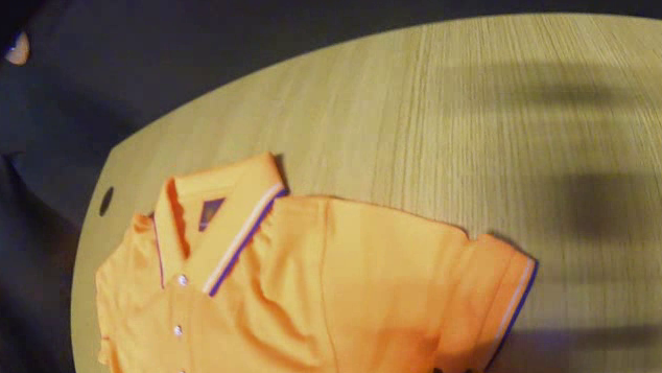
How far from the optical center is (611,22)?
0.18 metres

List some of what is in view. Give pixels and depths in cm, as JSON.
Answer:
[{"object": "shirt", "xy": [265, 321], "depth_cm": 19.7}]

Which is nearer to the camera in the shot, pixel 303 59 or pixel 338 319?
pixel 338 319

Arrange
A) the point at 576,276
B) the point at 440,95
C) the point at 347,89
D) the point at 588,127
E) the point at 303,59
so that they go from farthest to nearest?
the point at 303,59
the point at 347,89
the point at 440,95
the point at 588,127
the point at 576,276

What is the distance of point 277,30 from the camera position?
317mm

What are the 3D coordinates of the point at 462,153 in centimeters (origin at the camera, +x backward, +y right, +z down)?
(-18.5, 7.5, -2.4)

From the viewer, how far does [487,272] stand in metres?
0.14

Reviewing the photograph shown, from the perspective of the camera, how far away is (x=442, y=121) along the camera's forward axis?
20.3cm

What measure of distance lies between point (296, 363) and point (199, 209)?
178mm

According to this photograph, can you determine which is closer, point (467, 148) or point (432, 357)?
point (432, 357)

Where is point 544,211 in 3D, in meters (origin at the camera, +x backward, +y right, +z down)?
(-0.143, 0.106, 0.012)

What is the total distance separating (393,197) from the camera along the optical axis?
19.3 centimetres

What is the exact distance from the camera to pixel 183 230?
0.953ft

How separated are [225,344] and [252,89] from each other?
0.28 m

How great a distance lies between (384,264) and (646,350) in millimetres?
147

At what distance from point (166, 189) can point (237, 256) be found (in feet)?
0.48

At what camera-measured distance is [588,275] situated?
11.5 cm

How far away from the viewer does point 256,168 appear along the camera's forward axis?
257mm
